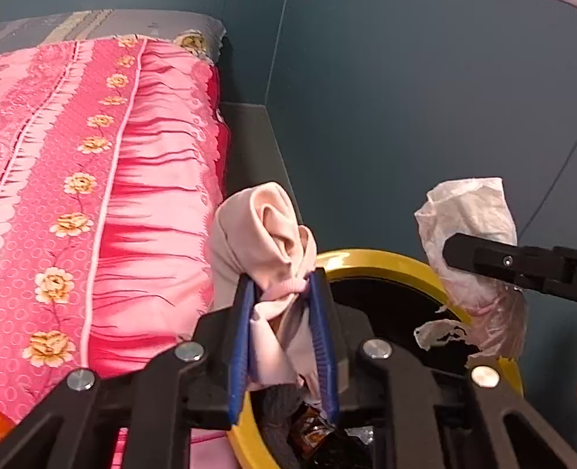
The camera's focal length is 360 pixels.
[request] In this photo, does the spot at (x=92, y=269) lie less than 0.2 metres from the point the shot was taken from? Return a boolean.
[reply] False
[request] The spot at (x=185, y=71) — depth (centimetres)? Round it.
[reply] 71 centimetres.
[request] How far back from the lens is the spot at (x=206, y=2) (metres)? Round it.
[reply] 1.32 metres.
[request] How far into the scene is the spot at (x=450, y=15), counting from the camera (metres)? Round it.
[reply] 0.45 metres.
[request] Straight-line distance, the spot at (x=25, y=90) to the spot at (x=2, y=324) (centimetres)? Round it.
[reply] 57 centimetres.
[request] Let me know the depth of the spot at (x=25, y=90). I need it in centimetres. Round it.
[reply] 57 centimetres.
